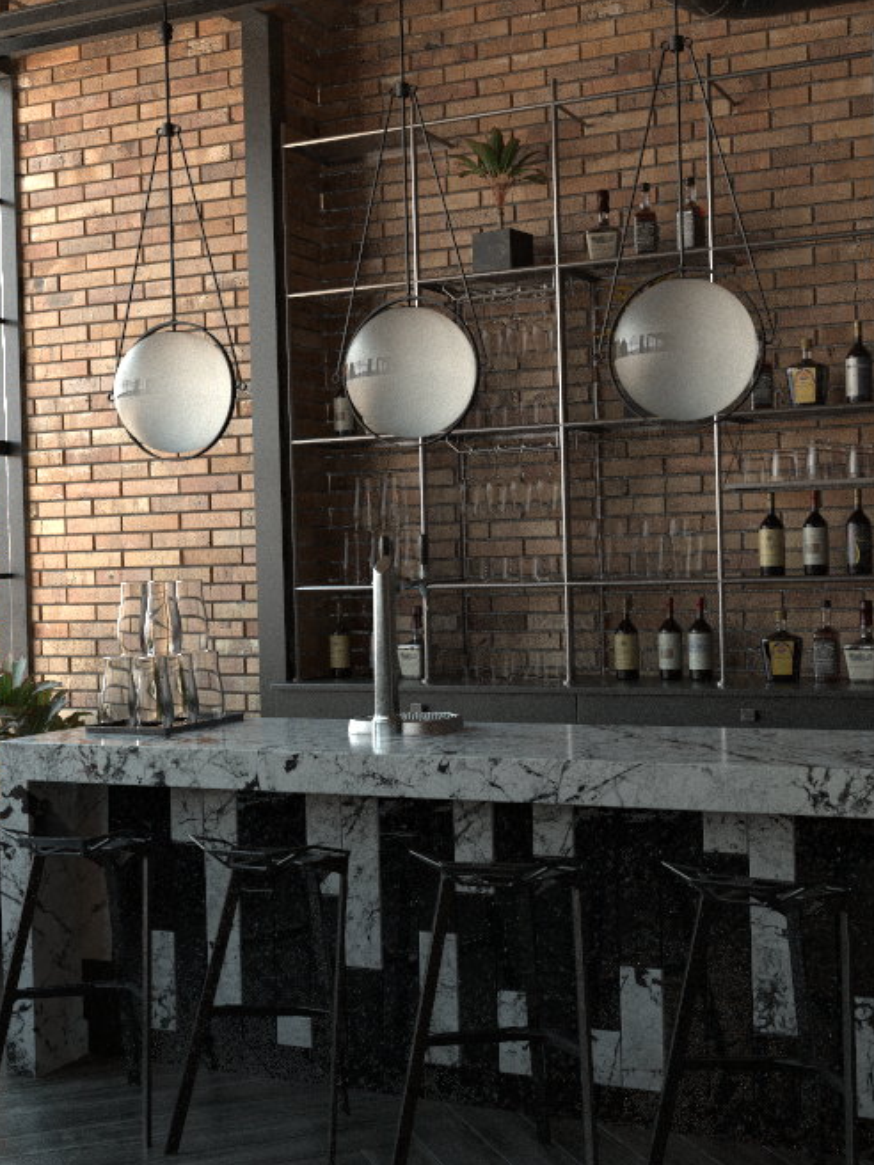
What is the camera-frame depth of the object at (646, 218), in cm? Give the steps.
Opposite edges: (642, 183), (647, 254)
Physical size across the view ~ 25.8 cm
Size in the image = sqrt((647 - 642)**2 + (254 - 183)**2) = 71 px
Focal length ~ 1580 px
Depth = focal length * physical size / size in the image = 1580 * 25.8 / 71 = 574.1 cm
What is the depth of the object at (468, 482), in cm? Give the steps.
Opposite edges: (458, 446), (464, 518)
Physical size across the view ~ 26.7 cm
Size in the image = sqrt((464 - 458)**2 + (518 - 446)**2) = 72 px
Depth = focal length * physical size / size in the image = 1580 * 26.7 / 72 = 585.9 cm
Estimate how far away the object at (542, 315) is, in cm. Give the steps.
Opposite edges: (542, 283), (543, 354)
Physical size across the view ~ 25.7 cm
Size in the image = sqrt((543 - 542)**2 + (354 - 283)**2) = 71 px
Depth = focal length * physical size / size in the image = 1580 * 25.7 / 71 = 571.9 cm
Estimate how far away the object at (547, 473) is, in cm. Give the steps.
Opposite edges: (552, 440), (546, 509)
Physical size across the view ~ 25.1 cm
Size in the image = sqrt((552 - 546)**2 + (509 - 440)**2) = 69 px
Depth = focal length * physical size / size in the image = 1580 * 25.1 / 69 = 574.8 cm
